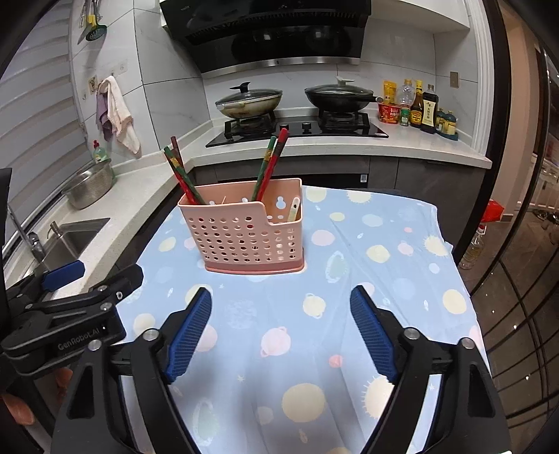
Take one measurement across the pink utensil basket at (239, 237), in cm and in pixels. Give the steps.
True span ~ 15.8 cm
Edge pixels: (239, 182), (245, 274)
Apparent span = sqrt((245 - 239)**2 + (274 - 182)**2) = 92 px
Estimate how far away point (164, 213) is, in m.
0.603
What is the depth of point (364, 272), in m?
0.349
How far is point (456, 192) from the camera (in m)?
0.735
